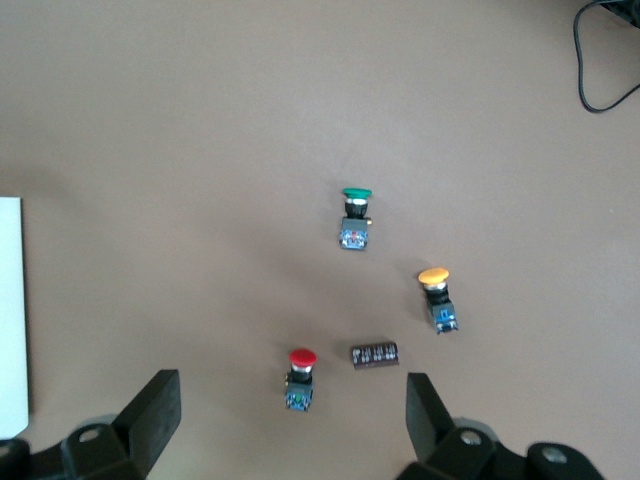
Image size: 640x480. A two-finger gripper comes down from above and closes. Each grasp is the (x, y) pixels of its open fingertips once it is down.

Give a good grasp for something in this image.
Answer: [[372, 337], [377, 368]]

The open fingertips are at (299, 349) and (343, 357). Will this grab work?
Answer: No

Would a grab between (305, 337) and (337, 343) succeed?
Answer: No

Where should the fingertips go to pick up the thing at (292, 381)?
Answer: [[281, 373], [321, 379]]

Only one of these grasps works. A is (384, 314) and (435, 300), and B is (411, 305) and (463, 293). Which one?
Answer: B

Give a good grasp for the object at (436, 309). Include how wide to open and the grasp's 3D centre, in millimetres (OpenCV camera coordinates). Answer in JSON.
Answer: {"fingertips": [[418, 302], [455, 293]], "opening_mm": 50, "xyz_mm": [153, 76, 518]}

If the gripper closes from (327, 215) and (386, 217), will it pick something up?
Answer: Yes

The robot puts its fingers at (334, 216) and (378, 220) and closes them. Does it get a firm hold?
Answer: Yes

